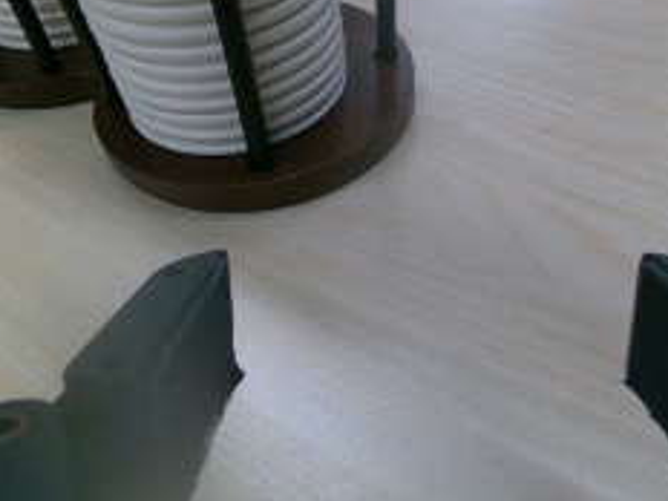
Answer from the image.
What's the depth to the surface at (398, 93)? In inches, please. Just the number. 7.9
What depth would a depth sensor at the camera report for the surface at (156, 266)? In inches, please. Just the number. 7.1
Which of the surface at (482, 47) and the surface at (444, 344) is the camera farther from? surface at (482, 47)
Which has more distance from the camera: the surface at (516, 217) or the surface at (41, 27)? surface at (41, 27)
